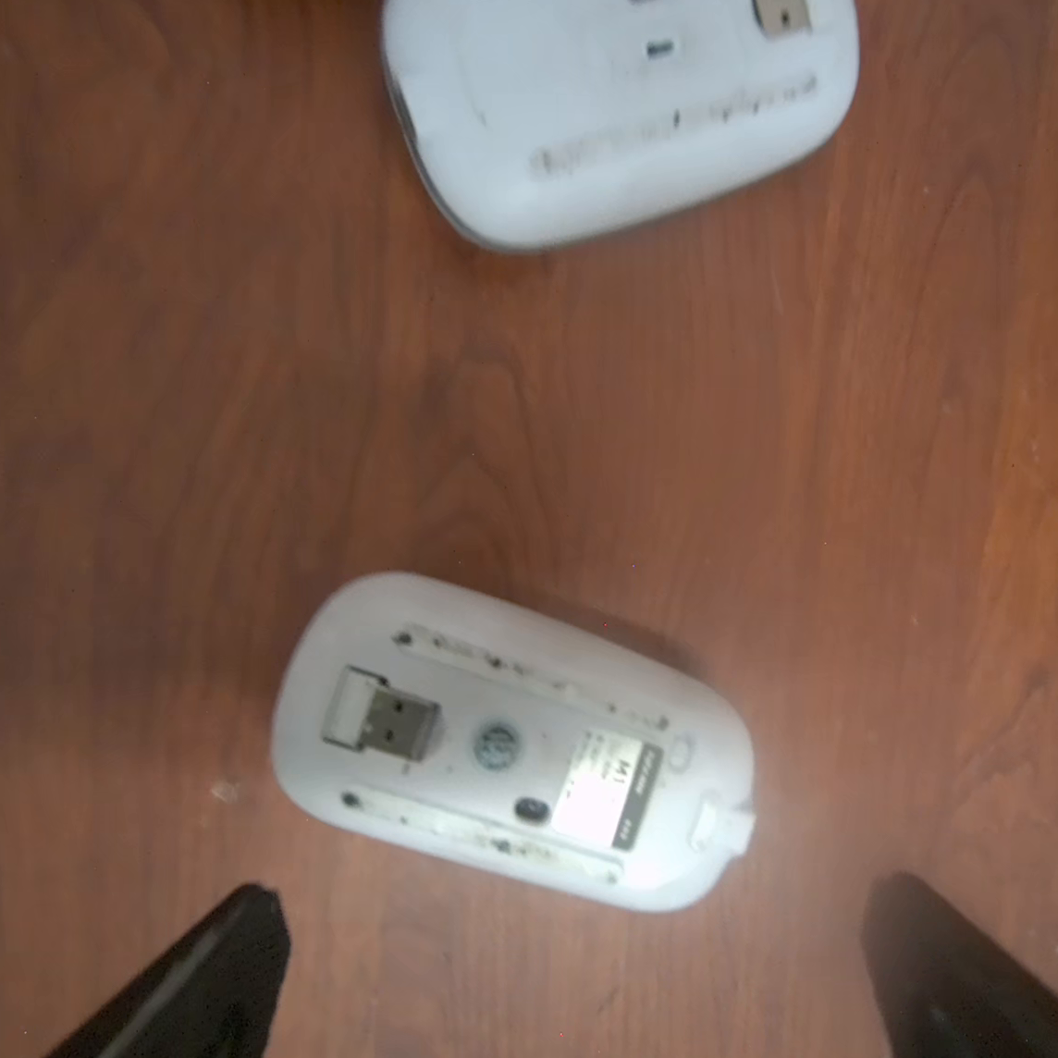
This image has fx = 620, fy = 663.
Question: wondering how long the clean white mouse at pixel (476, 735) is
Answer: Around 4.3 inches.

